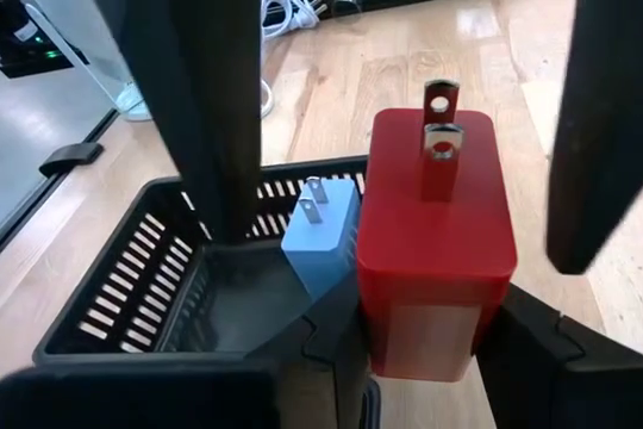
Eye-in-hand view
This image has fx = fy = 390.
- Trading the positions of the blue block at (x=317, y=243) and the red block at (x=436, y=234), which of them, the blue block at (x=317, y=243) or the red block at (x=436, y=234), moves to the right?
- the blue block
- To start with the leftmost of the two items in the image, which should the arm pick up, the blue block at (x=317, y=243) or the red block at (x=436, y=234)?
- the blue block
